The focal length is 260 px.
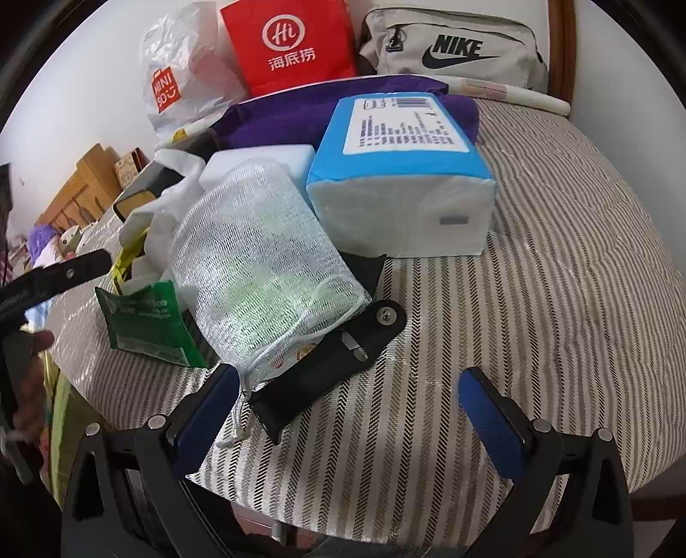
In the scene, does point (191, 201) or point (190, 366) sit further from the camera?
point (191, 201)

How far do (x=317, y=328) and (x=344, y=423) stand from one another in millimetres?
45

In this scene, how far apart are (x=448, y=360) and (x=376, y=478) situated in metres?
0.06

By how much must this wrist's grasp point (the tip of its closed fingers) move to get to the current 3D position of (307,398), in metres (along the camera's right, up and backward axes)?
(-0.021, -0.014, 0.011)

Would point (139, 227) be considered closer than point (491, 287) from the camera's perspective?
No

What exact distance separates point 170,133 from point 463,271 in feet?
2.18

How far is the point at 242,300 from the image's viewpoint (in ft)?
0.38

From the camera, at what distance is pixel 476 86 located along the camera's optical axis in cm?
30.0

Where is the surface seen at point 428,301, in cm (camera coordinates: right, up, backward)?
(4.2, -0.5, -13.6)

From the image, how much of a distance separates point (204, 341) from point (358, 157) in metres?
0.14

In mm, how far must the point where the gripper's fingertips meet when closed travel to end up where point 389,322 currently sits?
29

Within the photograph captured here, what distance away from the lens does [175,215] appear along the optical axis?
0.499 feet

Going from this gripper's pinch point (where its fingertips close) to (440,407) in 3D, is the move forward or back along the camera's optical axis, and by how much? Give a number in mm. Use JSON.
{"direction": "back", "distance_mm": 24}

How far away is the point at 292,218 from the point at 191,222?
6.3 cm

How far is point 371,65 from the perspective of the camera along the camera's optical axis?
385mm

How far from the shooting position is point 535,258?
137 mm

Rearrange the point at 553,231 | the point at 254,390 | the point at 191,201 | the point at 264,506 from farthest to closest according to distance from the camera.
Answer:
the point at 191,201 > the point at 553,231 > the point at 254,390 > the point at 264,506

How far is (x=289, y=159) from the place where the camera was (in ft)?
0.45

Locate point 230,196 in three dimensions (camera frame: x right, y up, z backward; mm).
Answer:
(-65, 53, -129)

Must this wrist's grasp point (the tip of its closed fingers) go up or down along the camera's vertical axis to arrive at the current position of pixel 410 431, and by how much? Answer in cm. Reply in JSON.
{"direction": "down", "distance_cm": 2.5}

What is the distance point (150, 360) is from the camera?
0.14m

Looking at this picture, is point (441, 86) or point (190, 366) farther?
point (441, 86)

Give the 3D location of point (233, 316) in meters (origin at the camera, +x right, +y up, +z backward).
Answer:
(-0.054, -0.011, -0.115)

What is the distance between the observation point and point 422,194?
4.37 inches

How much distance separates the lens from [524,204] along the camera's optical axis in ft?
0.54

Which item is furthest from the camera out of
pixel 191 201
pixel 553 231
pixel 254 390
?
pixel 191 201

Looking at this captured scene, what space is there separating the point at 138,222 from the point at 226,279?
0.12 meters
